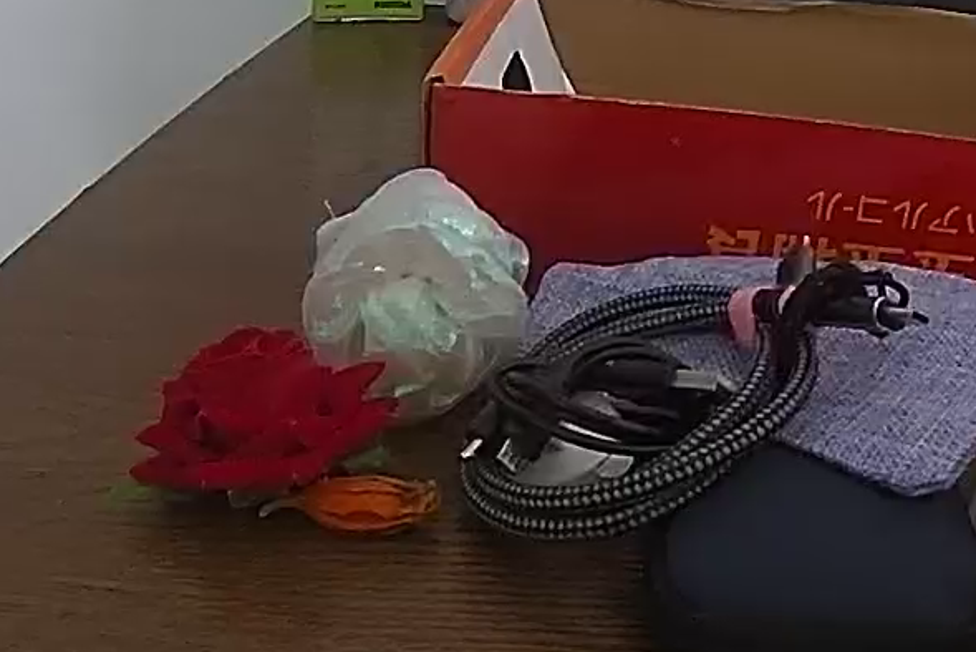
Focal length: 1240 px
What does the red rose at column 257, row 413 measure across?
0.055m
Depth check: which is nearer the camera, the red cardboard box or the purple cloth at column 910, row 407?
the purple cloth
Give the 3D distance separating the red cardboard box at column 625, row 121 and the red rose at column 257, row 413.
0.147m
